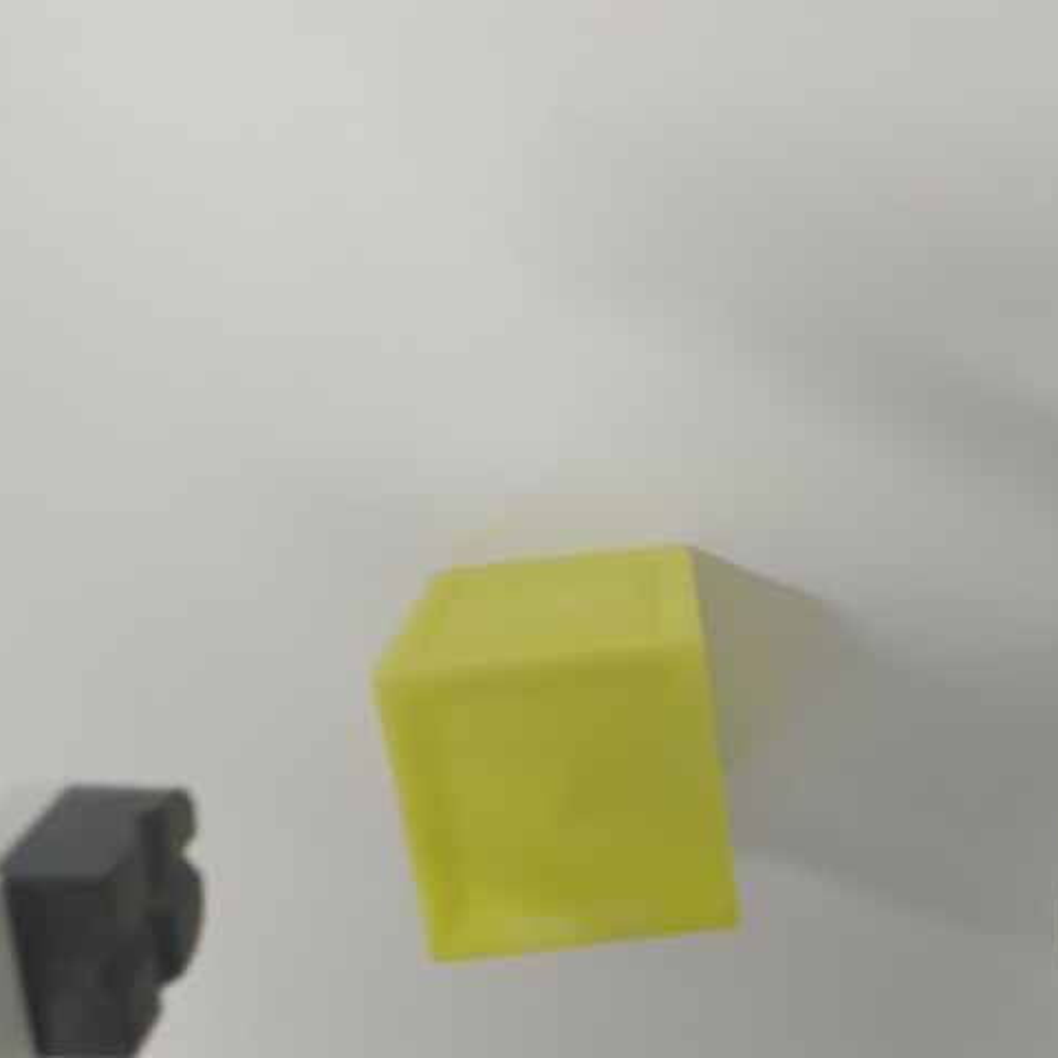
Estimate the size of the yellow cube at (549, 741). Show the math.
Real size ~ 7.1 cm
Opposite edges: (527, 562), (575, 943)
Size in the image = sqrt((575 - 527)**2 + (943 - 562)**2) = 384 px
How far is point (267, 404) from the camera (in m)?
0.220
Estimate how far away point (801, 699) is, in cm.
23.5
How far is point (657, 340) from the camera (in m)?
0.216
